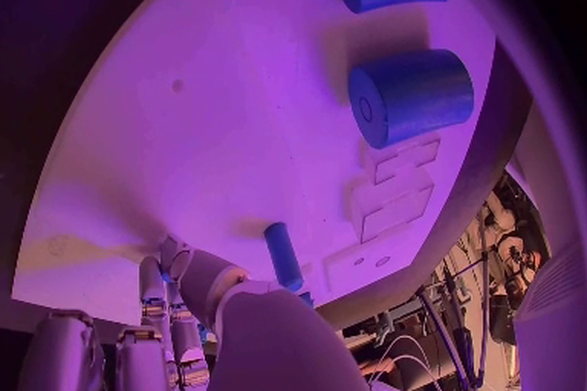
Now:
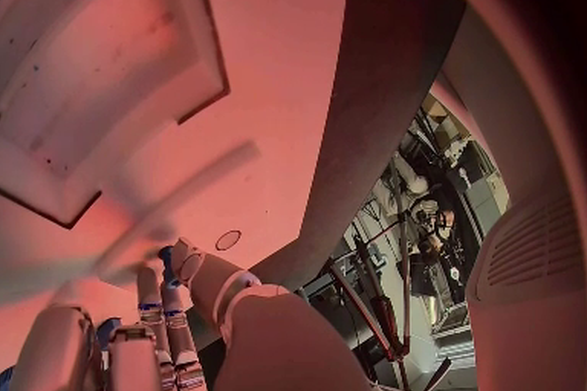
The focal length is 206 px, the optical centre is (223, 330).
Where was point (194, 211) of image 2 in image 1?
[379, 244]
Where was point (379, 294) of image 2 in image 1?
[461, 326]
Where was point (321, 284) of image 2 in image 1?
[408, 310]
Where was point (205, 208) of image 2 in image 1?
[383, 244]
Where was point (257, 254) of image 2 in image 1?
[385, 272]
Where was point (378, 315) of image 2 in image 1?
[458, 346]
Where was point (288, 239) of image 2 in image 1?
[404, 265]
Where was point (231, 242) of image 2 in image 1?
[381, 262]
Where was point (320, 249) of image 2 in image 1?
[418, 276]
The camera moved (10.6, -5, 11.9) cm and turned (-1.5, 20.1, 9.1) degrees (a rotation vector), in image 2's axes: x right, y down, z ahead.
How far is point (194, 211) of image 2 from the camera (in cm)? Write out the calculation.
Same point in image 1: (379, 244)
Lens distortion: too large to triangulate
Depth by eye ≈ 11.2 cm
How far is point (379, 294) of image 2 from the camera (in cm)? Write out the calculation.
Same point in image 1: (461, 326)
Lens distortion: too large to triangulate
Depth by eye ≈ 58.8 cm
